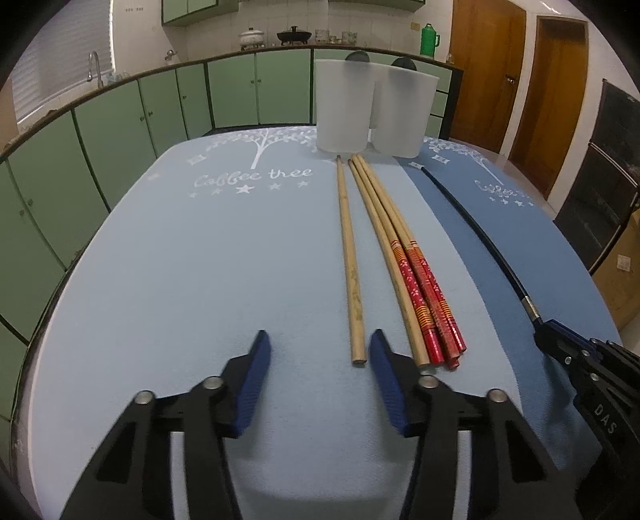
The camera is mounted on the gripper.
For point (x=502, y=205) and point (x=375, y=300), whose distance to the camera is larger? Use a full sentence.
Looking at point (x=502, y=205) and point (x=375, y=300), the one further back is point (x=502, y=205).
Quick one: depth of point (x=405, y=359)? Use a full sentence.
Point (x=405, y=359) appears at a camera distance of 92 millimeters.
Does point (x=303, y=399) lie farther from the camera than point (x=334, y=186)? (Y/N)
N
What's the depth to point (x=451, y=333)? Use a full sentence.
Relative to the camera, point (x=451, y=333) sits at a depth of 118 millimeters.
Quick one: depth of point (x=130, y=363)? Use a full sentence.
From the lens, point (x=130, y=363) is about 107 millimeters away.
